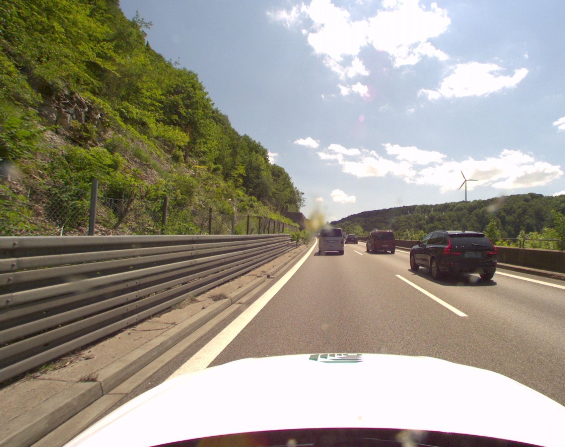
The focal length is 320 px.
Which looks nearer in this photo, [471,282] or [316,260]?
[471,282]

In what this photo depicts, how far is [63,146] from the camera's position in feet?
33.8

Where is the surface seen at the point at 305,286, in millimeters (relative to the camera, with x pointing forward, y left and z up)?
(9425, -761, -1799)

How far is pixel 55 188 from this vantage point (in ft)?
25.3

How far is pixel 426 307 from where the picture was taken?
6.25 m

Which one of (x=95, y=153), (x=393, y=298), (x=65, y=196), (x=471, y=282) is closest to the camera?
(x=393, y=298)

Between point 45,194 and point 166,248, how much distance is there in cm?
353

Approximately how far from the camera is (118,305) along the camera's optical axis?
486 cm

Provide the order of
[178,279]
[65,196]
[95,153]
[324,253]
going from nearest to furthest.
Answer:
1. [178,279]
2. [65,196]
3. [95,153]
4. [324,253]

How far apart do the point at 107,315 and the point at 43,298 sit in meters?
1.05

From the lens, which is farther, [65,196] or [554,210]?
[554,210]

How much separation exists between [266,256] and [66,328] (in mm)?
11258

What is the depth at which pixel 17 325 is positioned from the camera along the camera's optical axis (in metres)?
3.51

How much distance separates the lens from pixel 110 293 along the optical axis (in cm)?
477

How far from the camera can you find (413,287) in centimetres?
860

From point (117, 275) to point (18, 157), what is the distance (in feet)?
11.9

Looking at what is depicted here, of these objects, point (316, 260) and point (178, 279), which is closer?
point (178, 279)

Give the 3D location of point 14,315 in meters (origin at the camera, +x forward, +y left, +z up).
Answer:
(3.42, 2.43, -0.84)

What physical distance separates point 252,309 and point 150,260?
2213 mm

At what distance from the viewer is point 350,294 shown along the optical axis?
7.89m

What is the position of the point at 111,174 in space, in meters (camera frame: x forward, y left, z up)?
(10.08, 4.68, 1.36)

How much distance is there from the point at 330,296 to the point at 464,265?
4370mm

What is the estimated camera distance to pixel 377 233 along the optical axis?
78.3ft
